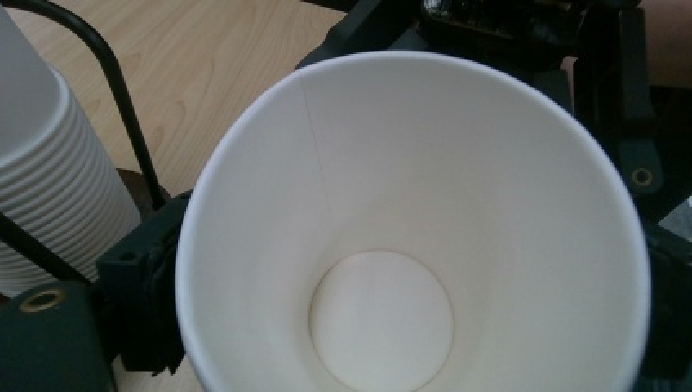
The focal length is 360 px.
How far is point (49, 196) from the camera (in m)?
0.139
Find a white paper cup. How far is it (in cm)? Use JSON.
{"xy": [412, 252], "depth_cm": 10.8}
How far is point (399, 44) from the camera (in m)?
0.122
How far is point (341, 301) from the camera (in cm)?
11.1
